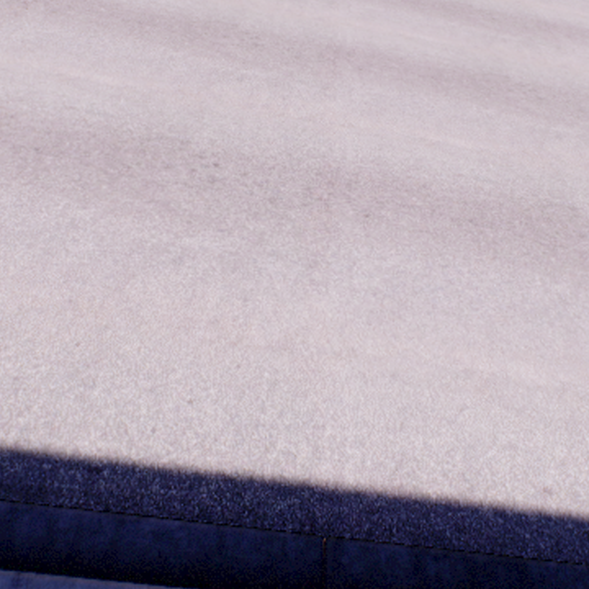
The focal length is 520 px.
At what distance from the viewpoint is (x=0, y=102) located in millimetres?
6198

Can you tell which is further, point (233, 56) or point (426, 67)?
point (426, 67)

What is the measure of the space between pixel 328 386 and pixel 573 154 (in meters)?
5.73

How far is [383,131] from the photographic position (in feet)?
23.2

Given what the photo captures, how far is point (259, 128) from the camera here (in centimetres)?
666

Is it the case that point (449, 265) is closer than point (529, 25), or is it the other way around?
point (449, 265)

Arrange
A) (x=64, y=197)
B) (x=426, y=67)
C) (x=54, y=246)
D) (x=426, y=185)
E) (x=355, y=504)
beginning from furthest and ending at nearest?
(x=426, y=67) → (x=426, y=185) → (x=64, y=197) → (x=54, y=246) → (x=355, y=504)

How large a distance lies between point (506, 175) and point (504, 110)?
1969 mm

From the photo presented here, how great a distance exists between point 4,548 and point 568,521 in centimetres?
371

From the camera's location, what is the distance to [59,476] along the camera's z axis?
371 centimetres

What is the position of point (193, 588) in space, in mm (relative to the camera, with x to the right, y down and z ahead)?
(-539, 1569, 3189)

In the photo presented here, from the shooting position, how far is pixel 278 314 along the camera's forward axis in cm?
479

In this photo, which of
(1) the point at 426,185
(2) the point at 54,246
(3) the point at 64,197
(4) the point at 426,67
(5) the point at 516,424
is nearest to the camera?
(5) the point at 516,424

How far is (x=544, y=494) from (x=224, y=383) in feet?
8.31

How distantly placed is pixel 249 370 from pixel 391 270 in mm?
1865

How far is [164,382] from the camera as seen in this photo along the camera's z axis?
4226 millimetres

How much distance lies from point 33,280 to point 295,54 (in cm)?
573

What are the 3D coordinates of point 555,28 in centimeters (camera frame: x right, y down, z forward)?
(614, -624, 1121)

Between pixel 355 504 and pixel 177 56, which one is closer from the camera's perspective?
pixel 355 504

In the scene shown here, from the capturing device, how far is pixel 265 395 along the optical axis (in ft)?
14.0

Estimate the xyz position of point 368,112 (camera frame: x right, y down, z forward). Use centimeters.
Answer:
(111, -272, 737)

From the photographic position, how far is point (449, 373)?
15.2 ft

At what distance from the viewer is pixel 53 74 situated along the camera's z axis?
6.76 metres
